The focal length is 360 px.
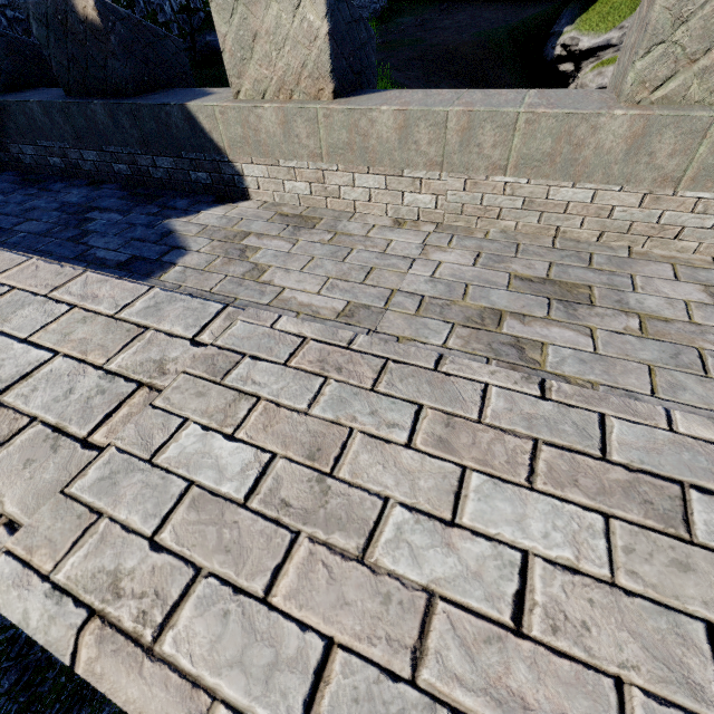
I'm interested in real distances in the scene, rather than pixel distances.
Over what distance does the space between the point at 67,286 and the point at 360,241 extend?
276cm

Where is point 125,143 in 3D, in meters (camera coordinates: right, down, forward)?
(-3.20, -2.96, 4.94)

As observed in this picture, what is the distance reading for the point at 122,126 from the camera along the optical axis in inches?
188

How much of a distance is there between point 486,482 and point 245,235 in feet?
13.0

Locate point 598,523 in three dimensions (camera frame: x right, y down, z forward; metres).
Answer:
(0.48, 0.33, 0.71)

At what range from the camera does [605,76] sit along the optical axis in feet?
47.4

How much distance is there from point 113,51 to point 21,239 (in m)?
2.58

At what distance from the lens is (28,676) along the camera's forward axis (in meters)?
9.91

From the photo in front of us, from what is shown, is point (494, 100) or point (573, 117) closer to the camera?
point (573, 117)

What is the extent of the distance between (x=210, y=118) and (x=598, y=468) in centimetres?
509

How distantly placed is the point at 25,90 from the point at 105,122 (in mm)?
2566

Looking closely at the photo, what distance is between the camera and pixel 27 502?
0.81 m

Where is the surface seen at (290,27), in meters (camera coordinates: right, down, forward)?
(-0.65, -3.23, 3.50)

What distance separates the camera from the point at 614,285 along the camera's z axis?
9.64 ft

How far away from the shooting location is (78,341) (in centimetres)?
121

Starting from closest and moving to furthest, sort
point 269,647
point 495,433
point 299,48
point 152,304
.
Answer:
1. point 269,647
2. point 495,433
3. point 152,304
4. point 299,48

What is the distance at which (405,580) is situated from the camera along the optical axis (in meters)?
0.66

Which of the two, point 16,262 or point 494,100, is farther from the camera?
point 494,100

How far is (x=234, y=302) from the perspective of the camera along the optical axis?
3072 millimetres

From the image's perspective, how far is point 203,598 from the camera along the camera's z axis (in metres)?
0.66

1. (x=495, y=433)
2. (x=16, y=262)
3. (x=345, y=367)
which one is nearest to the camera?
(x=495, y=433)

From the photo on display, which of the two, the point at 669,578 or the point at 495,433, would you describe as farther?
the point at 495,433

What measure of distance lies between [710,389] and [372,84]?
15.4 ft
